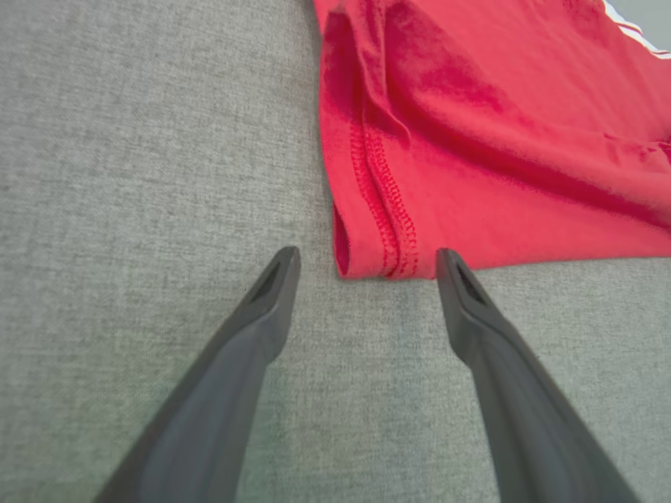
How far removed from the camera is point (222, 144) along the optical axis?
0.115 metres

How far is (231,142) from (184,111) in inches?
0.71

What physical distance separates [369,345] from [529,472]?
6.6 cm

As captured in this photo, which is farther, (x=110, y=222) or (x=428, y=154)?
(x=428, y=154)

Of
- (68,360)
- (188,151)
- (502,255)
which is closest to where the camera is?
(68,360)

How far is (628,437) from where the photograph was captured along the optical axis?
0.484 ft

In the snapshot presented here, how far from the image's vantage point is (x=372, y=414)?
0.111m

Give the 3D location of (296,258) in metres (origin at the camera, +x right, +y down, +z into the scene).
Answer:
(-0.011, 0.002, 0.099)

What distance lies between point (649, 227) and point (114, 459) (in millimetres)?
262

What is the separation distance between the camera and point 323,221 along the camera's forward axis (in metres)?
0.120

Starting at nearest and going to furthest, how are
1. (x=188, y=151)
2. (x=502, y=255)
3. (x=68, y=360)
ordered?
1. (x=68, y=360)
2. (x=188, y=151)
3. (x=502, y=255)

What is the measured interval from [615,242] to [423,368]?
0.440 feet

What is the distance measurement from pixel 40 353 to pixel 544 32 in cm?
30.5

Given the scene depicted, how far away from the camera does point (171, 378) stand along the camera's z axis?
0.096 m

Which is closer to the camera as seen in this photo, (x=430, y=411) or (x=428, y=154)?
(x=430, y=411)

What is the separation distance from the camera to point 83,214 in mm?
98

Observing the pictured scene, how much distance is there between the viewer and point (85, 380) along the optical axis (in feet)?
0.295

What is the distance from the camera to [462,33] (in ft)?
0.580

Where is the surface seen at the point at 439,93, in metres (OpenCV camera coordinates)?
(0.044, -0.067, 0.139)

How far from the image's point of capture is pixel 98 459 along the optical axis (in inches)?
3.45

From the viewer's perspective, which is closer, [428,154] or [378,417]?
[378,417]

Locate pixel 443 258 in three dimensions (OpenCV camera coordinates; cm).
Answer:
(3.1, 0.2, 9.7)

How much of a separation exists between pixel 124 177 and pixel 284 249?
53mm
